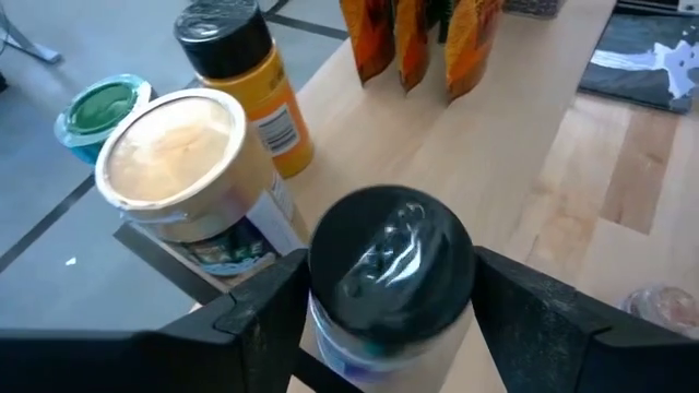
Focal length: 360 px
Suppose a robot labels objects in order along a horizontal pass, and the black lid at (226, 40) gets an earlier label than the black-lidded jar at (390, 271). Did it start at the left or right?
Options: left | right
left
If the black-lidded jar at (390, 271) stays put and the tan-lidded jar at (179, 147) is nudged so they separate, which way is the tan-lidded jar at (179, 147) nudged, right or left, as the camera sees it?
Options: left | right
left
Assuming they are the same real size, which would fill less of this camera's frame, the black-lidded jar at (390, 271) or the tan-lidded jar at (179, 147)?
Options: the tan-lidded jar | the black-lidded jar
the tan-lidded jar
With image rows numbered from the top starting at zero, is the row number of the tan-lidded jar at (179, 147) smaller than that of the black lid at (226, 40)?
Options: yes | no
no
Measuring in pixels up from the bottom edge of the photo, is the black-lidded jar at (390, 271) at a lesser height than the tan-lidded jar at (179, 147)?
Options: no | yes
yes
